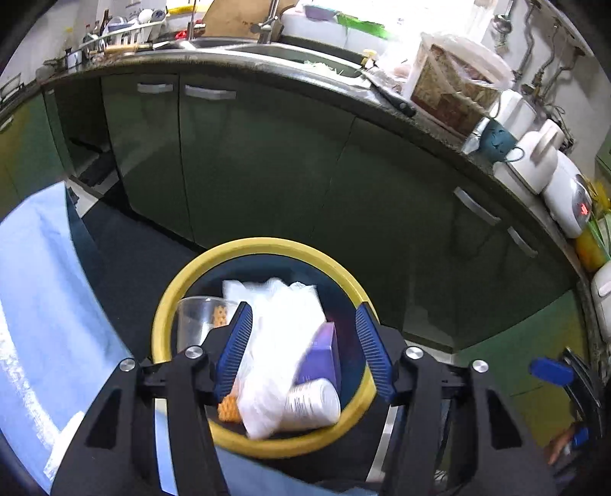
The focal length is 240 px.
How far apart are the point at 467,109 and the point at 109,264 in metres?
1.343

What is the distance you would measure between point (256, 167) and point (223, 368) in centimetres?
51.5

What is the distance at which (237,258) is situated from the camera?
26.0 centimetres

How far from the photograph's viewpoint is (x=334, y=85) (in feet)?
1.116

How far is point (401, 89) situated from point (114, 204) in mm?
1391

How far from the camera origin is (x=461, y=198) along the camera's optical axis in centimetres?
39.1

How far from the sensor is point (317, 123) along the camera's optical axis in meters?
0.397

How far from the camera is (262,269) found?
11.04 inches

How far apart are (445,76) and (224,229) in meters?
0.763

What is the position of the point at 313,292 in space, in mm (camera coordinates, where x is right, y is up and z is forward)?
(13, -50, 275)

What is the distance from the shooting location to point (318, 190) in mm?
518

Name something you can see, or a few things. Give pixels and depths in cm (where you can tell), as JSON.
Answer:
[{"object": "white plastic bag", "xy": [275, 328]}, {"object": "clear plastic cup", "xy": [195, 317]}, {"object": "white paper cup", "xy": [313, 401], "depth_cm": 16.3}, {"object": "orange scrap", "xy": [229, 410]}, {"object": "light blue cloth", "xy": [42, 290]}, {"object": "purple box", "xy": [325, 355], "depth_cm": 21.4}]

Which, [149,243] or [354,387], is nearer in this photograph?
[354,387]

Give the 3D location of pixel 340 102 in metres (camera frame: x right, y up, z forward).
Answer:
(0.065, 0.258, 0.349)

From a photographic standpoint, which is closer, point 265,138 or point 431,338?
point 265,138

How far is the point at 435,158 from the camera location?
361mm

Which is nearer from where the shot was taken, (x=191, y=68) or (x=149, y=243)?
(x=191, y=68)

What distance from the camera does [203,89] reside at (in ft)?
1.235
